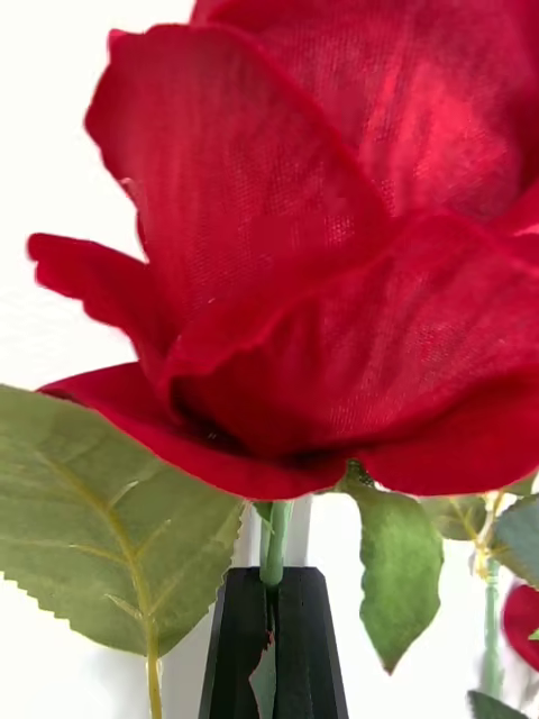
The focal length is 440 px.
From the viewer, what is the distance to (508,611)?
0.675 ft

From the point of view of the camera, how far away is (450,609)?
187 millimetres

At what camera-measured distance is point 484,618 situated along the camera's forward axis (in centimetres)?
19.9

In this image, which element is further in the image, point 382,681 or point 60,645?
point 382,681

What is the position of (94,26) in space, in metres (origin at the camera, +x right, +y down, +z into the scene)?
(-0.041, -0.082, 0.107)

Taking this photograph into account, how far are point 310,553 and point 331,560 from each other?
0.036 ft

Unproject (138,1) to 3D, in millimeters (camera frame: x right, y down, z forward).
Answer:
(-32, -92, 111)

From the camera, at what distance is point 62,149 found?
10.5 cm

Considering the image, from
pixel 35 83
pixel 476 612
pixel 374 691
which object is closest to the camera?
pixel 35 83

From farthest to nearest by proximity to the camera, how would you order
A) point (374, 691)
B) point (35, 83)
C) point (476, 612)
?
point (476, 612) → point (374, 691) → point (35, 83)

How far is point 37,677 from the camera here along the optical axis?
4.27 inches

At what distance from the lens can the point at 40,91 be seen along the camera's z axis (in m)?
0.102

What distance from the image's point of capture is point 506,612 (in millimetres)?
206

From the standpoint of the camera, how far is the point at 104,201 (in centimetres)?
11.0

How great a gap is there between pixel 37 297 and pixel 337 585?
13.1 centimetres

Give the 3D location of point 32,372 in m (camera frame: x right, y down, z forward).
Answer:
(-0.055, 0.003, 0.104)

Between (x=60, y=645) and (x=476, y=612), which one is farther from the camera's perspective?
(x=476, y=612)

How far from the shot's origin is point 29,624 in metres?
0.106

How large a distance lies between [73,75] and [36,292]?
0.053m

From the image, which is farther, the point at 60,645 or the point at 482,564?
the point at 482,564

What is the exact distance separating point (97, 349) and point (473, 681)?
8.71 inches

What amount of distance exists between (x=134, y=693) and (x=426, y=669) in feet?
0.407

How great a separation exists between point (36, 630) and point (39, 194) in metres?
0.105
